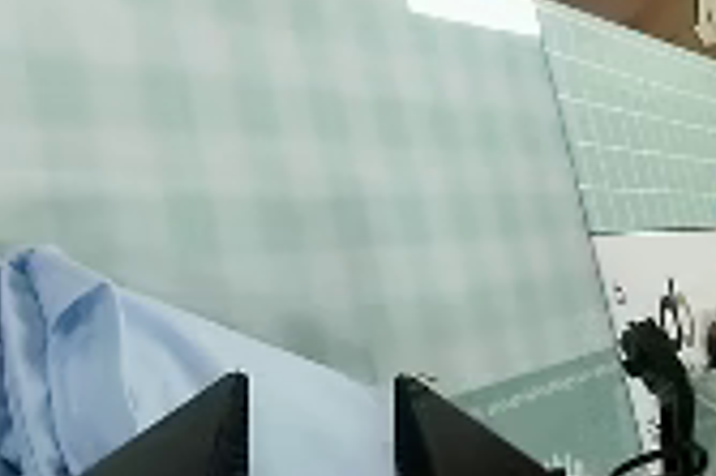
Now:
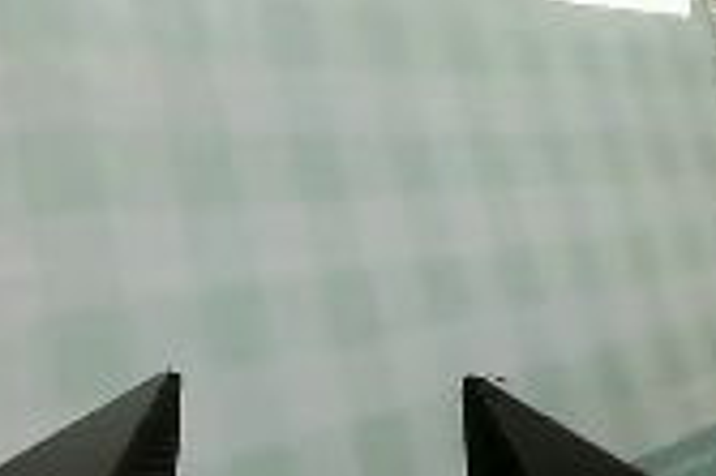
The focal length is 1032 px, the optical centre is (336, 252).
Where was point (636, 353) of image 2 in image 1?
[459, 304]
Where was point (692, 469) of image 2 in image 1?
[504, 409]
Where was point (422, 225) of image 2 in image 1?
[273, 168]
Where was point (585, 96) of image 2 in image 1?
[424, 71]
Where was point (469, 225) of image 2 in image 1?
[315, 173]
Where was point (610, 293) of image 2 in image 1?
[439, 249]
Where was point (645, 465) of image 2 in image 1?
[462, 402]
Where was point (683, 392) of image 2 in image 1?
[499, 342]
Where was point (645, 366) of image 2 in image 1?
[466, 316]
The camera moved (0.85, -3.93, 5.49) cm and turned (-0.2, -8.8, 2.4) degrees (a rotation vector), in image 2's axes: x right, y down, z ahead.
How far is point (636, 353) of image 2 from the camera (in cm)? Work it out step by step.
In image 1: (459, 304)
Lens distortion: small
Without the rotation = (459, 304) rotated by (0.2, 8.8, -2.4) degrees = (626, 293)
Disparity in y = 293 - 353 = -60 px
Pixels from centre = 293 - 252 = 41 px
Depth = (focal length × move down - pixels from centre × move ahead) / disparity = (1032 × (-3.93) - 41 × 5.49) / (-60) = (-4055.76 - 225.09) / (-60) = -4280.85 / (-60) = 71.3 cm
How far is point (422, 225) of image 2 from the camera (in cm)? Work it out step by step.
In image 1: (273, 168)
Lens distortion: small
Without the rotation = (273, 168) rotated by (0.2, 8.8, -2.4) degrees = (428, 164)
Disparity in y = 164 - 225 = -61 px
Pixels from centre = 164 - 252 = -88 px
Depth = (focal length × move down - pixels from centre × move ahead) / disparity = (1032 × (-3.93) - (-88) × 5.49) / (-61) = (-4055.76 - (-483.12)) / (-61) = -3572.64 / (-61) = 58.6 cm
